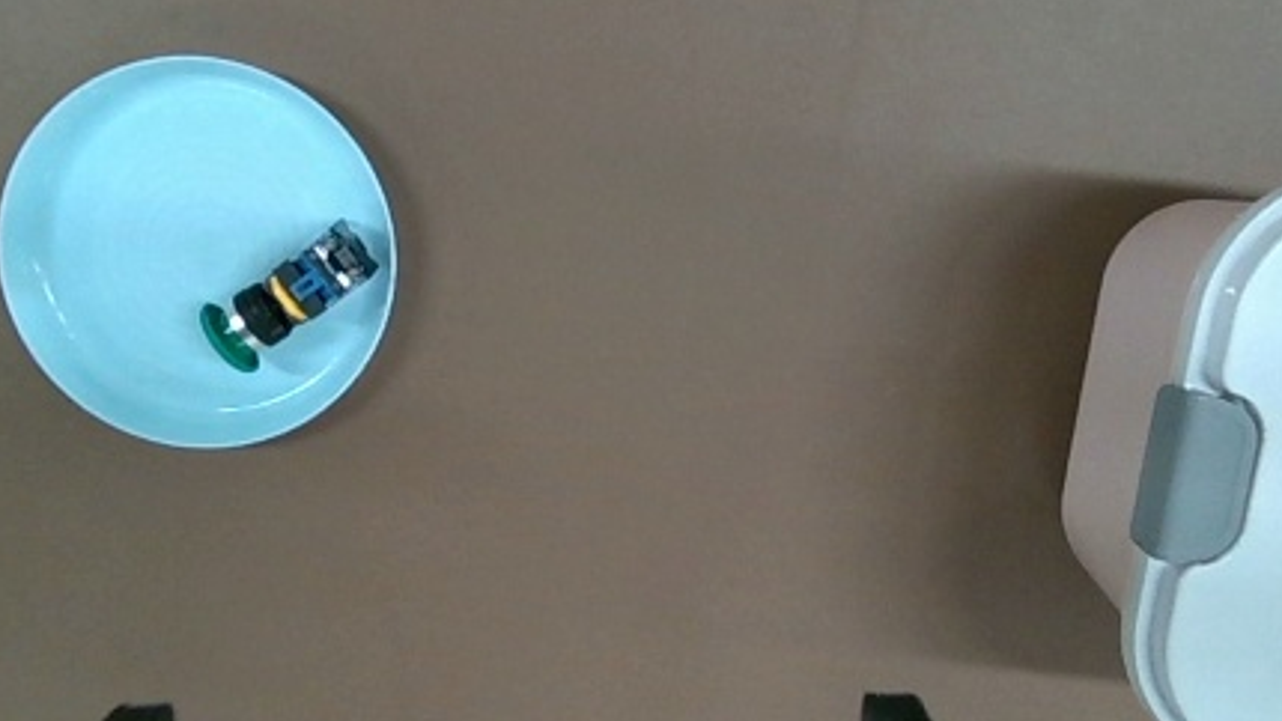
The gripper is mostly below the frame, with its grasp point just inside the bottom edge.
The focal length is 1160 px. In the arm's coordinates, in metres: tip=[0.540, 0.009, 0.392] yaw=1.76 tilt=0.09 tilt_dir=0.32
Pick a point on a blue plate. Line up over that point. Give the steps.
Blue plate: at (177, 177)
Where the gripper would land: (568, 265)
Offset right in the picture ≈ -0.183 m
Offset up in the picture ≈ 0.047 m
Picture right, in the arm's axes = (cos(yaw), sin(yaw)) = (cos(1.76), sin(1.76)) = (-0.188, 0.982)
Picture up, in the arm's axes = (-sin(yaw), cos(yaw)) = (-0.982, -0.188)
Move = offset right × picture right + offset up × picture up = -0.183 × (-0.188, 0.982) + 0.047 × (-0.982, -0.188) = (-0.012, -0.189) m
Target = tip + move = (0.540, 0.009) + (-0.012, -0.189) = (0.528, -0.180) m
Distance to move = √((-0.012)² + (-0.189)²) = 0.189 m
Already lined up (within 0.02 m)? 0.189 ≥ 0.02, so no
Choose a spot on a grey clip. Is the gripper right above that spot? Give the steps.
Grey clip: at (1202, 439)
Where the gripper would land: (568, 265)
Offset right in the picture ≈ 0.229 m
Offset up in the picture ≈ -0.043 m
Picture right, in the arm's axes = (cos(yaw), sin(yaw)) = (cos(1.76), sin(1.76)) = (-0.188, 0.982)
Picture up, in the arm's axes = (-sin(yaw), cos(yaw)) = (-0.982, -0.188)
Move = offset right × picture right + offset up × picture up = 0.229 × (-0.188, 0.982) + (-0.043) × (-0.982, -0.188) = (-0.001, 0.233) m
Target = tip + move = (0.540, 0.009) + (-0.001, 0.233) = (0.539, 0.242) m
Distance to move = √((-0.001)² + 0.233²) = 0.233 m
Lined up (within 0.02 m)? 0.233 ≥ 0.02, so no
